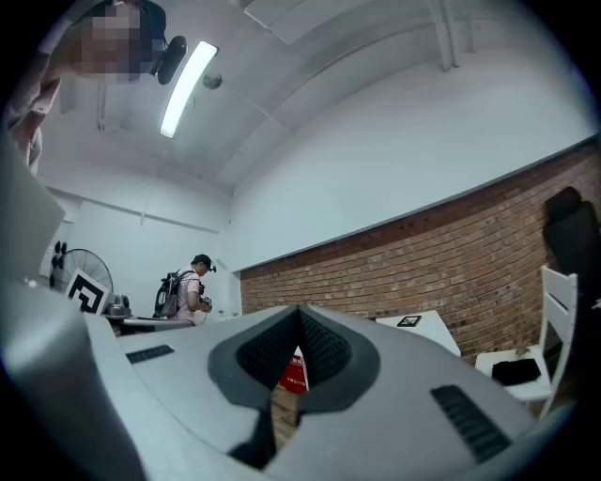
Tell me how far into the scene point (312, 349) sits, measured from the camera. 0.08 meters
Hey, which is nearer the camera, point (310, 123) or point (250, 162)? point (310, 123)
I want to know how far point (238, 154) is from point (331, 253). 2.11 meters
Camera distance of point (238, 154)? 2.00 meters
What's the depth of point (268, 178) in this frame? 1.92 meters
Is it the case that point (385, 303) is closer to the camera than point (331, 253)? yes
how far apart point (312, 349) and point (310, 123) 2.19 meters
Could you work out the distance between point (385, 303) and point (268, 178)? 2.00 meters
